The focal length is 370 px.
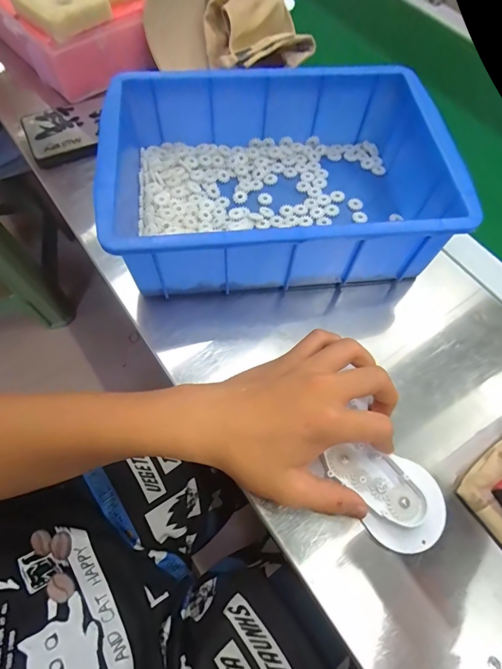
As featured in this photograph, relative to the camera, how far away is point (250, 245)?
27.9cm

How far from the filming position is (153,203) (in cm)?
36.8

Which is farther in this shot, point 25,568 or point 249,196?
point 249,196

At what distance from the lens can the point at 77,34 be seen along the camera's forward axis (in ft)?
1.335

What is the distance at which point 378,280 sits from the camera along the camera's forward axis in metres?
0.359

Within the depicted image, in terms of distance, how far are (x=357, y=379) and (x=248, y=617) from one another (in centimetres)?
24.7

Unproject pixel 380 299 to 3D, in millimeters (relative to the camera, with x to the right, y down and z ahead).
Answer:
(133, -36, 382)

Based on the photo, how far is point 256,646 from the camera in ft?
1.059

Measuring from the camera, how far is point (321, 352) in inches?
11.20

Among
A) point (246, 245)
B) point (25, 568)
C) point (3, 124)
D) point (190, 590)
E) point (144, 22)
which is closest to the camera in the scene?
point (246, 245)

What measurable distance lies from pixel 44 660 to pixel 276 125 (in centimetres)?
52.0

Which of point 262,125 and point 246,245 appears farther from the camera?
point 262,125

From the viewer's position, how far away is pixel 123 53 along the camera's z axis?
1.470ft

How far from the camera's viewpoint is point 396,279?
0.357 m

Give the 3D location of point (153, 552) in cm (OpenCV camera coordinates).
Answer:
(-10.0, 22.4, 38.1)

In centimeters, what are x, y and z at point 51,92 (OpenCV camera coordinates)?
(-24.6, -29.8, 45.8)

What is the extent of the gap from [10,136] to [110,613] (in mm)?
800

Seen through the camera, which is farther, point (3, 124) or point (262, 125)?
point (3, 124)

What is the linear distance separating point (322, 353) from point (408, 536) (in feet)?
0.466

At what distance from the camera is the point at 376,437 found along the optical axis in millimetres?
254

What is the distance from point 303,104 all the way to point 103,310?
91.3 cm

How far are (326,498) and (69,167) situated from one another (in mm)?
425

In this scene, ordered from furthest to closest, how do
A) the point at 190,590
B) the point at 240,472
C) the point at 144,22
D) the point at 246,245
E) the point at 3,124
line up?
the point at 3,124 → the point at 144,22 → the point at 190,590 → the point at 246,245 → the point at 240,472
